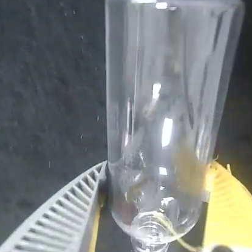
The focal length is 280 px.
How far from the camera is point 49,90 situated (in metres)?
0.171

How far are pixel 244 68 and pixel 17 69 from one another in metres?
0.132

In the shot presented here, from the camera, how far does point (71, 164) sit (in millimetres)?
195

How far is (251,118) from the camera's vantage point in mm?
173

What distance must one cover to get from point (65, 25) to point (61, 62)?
0.021 metres

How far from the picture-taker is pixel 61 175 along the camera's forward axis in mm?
200

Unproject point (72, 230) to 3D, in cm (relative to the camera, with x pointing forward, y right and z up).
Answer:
(9.3, -1.8, -3.5)

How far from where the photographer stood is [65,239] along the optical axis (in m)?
0.089

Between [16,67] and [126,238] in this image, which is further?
[126,238]

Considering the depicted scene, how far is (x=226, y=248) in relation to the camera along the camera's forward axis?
0.257 ft

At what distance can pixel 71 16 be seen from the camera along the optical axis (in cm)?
15.1

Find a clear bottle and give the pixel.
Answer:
[166,109]

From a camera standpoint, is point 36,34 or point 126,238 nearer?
point 36,34

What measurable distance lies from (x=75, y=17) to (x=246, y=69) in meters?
0.101

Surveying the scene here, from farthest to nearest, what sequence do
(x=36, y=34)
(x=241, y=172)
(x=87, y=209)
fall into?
(x=241, y=172) → (x=36, y=34) → (x=87, y=209)

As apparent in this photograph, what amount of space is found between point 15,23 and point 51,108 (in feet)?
0.168

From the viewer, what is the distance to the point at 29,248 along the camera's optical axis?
8.3cm

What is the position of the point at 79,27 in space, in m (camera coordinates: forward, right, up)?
(0.153, -0.025, 0.054)
